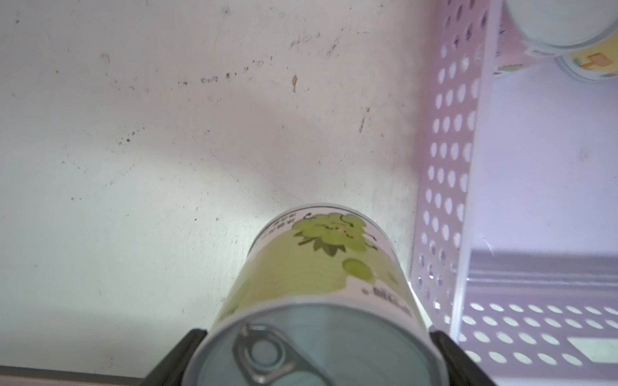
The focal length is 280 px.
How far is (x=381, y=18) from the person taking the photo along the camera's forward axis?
0.625ft

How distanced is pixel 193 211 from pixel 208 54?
106 mm

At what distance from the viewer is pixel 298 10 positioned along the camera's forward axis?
7.49 inches

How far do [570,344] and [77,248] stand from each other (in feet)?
1.151

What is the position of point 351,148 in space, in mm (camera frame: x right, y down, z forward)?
(32, -31, 205)

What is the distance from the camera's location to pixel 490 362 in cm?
16.0

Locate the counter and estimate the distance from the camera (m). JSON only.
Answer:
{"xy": [133, 116], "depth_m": 0.203}

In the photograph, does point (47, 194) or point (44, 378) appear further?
point (44, 378)

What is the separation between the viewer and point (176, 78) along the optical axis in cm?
19.8

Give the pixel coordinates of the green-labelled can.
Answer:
[306, 272]

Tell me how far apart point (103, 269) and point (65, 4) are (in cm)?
17.8

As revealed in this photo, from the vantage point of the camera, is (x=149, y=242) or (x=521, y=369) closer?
(x=521, y=369)

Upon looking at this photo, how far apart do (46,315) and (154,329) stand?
8.5 cm

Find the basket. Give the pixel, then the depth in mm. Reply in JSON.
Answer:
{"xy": [444, 160], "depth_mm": 166}

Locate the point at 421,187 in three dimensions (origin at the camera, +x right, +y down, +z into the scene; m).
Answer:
(0.083, -0.004, 0.203)

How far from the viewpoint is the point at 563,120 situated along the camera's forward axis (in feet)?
0.656

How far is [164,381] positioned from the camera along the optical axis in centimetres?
7.5

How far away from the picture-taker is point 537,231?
0.214 metres

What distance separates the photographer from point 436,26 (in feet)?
0.625
